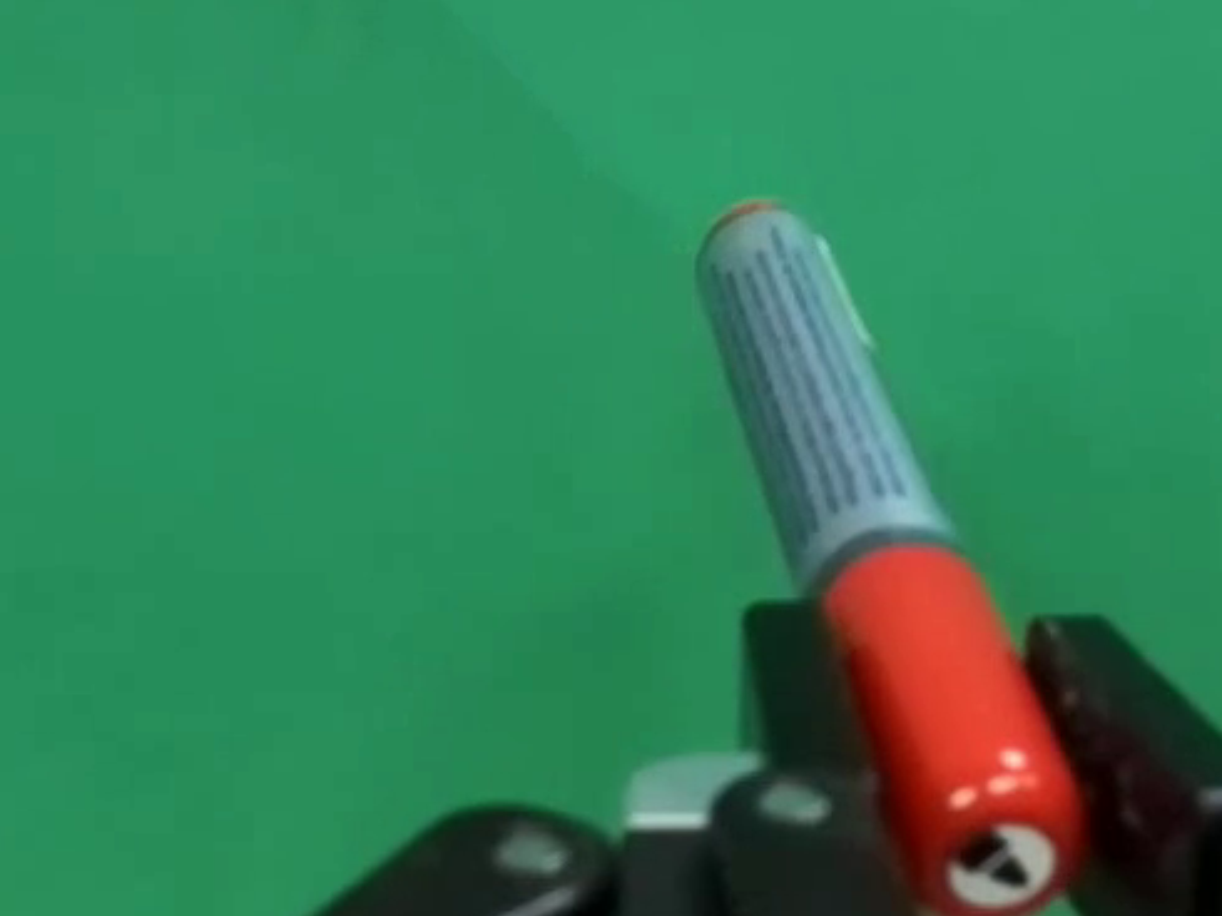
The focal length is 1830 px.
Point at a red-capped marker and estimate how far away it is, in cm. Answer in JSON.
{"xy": [971, 765], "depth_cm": 14.6}
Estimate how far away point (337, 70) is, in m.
0.390
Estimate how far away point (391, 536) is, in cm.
34.3
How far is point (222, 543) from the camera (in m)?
0.348
